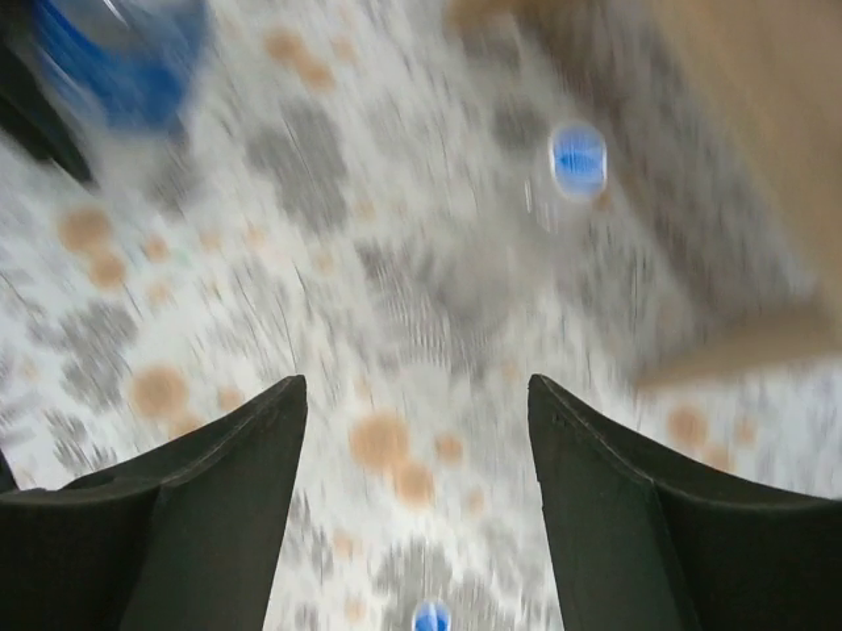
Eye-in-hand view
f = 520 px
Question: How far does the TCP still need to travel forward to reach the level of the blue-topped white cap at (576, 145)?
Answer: Around 35.9 centimetres forward.

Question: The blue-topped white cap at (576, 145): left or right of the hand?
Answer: I'd say right.

